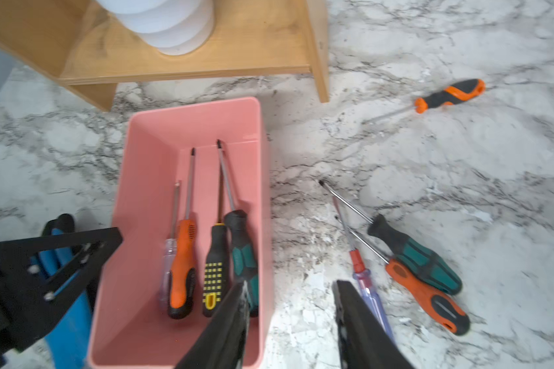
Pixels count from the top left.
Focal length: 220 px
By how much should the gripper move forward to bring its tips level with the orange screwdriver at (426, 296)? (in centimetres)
8.2 centimeters
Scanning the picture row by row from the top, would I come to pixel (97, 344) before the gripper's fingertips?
no
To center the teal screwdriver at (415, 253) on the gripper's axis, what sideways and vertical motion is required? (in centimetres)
13.3 centimeters right, 8.4 centimeters down
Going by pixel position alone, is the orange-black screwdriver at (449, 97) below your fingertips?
no
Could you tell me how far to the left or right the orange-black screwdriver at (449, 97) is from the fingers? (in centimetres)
20.5 centimeters right
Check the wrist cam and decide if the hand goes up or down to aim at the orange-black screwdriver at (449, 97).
up
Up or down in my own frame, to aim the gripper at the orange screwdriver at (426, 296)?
down
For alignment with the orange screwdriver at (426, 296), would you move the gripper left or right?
right
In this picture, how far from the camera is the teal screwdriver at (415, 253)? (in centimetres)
22.7 centimeters
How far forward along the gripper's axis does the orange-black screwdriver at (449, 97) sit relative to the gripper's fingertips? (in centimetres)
22.6 centimeters
